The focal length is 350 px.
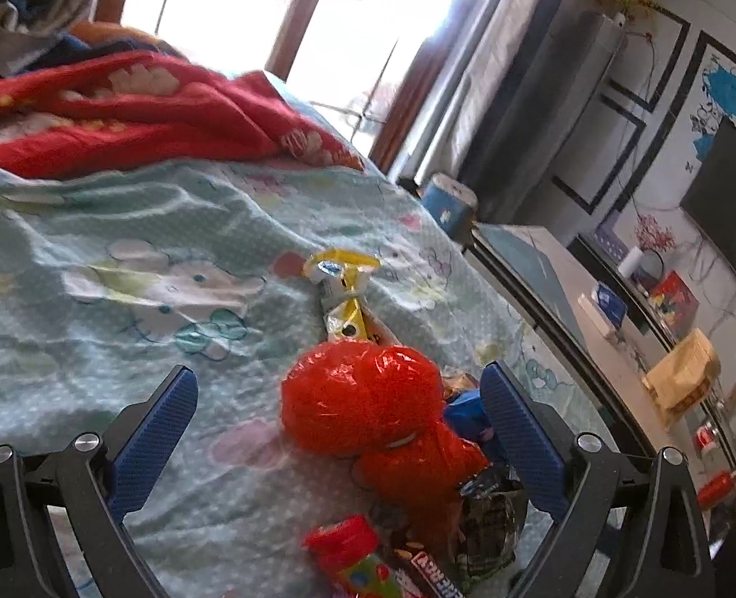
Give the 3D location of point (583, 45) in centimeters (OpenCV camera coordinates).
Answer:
(143.6, -154.9, 145.6)

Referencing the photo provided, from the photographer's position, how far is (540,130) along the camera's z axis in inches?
74.30

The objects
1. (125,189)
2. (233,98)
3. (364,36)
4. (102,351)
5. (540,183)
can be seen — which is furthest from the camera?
(540,183)

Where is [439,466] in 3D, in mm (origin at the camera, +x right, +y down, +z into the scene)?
(36, 81, 152)

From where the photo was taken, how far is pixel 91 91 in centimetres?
26.6

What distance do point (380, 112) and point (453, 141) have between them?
17.92 inches

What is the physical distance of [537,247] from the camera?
112.7cm

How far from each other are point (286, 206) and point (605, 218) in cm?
241.9

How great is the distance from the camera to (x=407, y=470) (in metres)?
0.151

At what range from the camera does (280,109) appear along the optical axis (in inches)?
15.19

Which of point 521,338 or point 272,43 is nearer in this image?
point 521,338

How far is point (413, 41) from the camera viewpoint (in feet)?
4.968

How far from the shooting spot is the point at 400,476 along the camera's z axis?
5.95 inches

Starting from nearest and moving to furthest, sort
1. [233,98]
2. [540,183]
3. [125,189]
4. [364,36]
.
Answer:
1. [125,189]
2. [233,98]
3. [364,36]
4. [540,183]

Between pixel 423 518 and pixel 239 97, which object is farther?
pixel 239 97

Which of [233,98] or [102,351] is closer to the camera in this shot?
[102,351]

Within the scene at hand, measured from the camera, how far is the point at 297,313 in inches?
8.85

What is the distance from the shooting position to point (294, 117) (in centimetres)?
38.7

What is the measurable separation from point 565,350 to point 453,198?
45.45 inches

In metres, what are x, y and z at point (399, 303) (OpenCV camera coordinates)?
(0.025, 0.004, 0.279)

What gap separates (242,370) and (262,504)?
0.250 ft

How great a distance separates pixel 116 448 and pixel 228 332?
0.460ft

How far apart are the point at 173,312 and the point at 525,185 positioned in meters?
2.356
